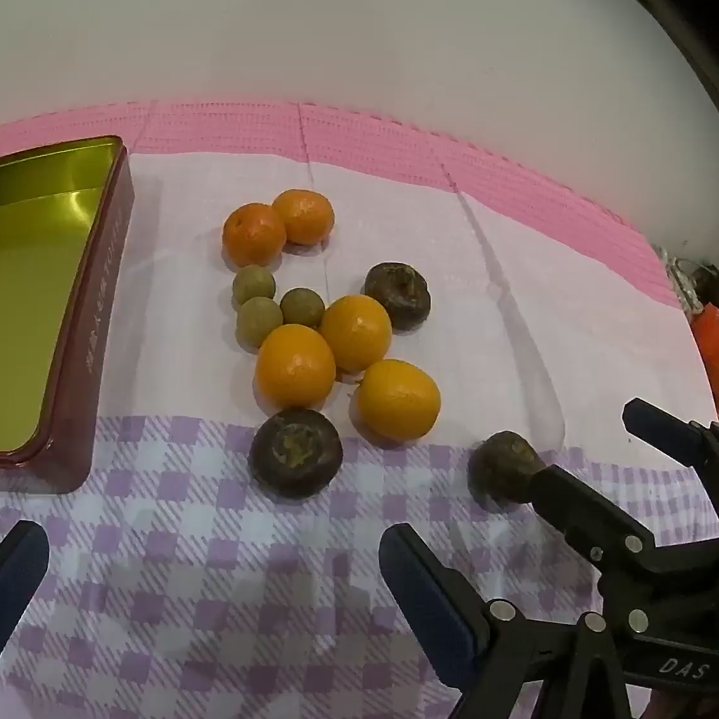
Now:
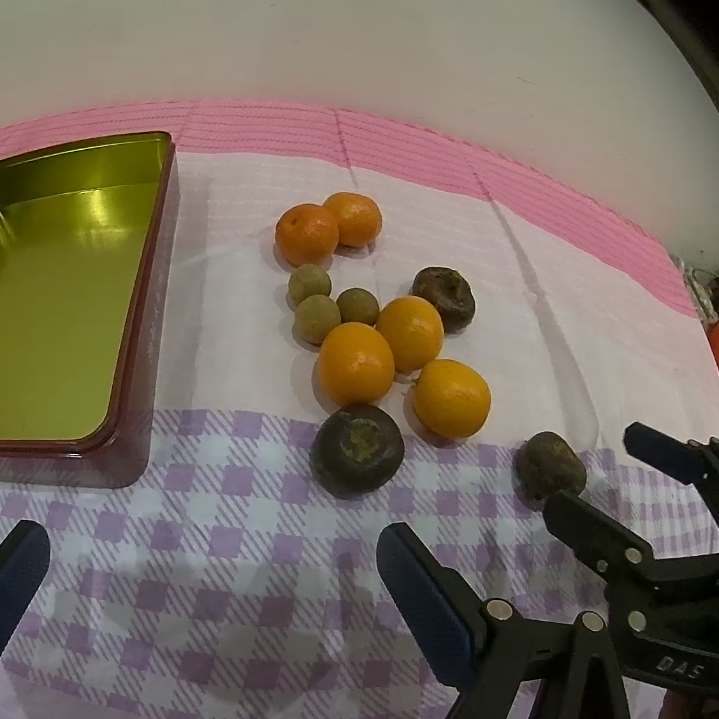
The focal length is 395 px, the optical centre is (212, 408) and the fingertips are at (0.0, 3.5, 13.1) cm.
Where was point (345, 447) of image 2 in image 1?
[278, 452]
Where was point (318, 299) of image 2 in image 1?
[257, 302]
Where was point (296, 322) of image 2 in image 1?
[238, 325]
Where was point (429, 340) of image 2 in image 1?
[373, 340]
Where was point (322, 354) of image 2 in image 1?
[260, 358]
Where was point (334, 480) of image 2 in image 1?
[269, 486]
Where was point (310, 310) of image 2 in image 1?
[250, 313]
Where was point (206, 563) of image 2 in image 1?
[142, 566]
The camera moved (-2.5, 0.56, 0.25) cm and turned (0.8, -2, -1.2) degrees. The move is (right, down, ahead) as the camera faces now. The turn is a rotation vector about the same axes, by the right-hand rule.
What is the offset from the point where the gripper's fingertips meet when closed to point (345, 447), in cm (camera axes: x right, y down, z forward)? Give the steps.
In image 1: (278, 452)
Lens distortion: too large to triangulate
Depth: about 17.4 cm
Right of the camera: about 6.2 cm
Down from the camera: about 1.8 cm
Offset = (right, down, depth) - fingertips = (6.2, 1.8, 17.4) - (0.0, 3.5, 13.1) = (6.2, -1.7, 4.3) cm
Between the fingers? no
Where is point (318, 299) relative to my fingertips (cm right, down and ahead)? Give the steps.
In image 1: (257, 302)
Lens distortion: too large to triangulate
Depth: about 20.9 cm
Right of the camera: about 5.9 cm
Down from the camera: about -6.1 cm
Offset = (right, down, depth) - fingertips = (5.9, -6.1, 20.9) - (0.0, 3.5, 13.1) = (5.9, -9.6, 7.8) cm
Between the fingers? no
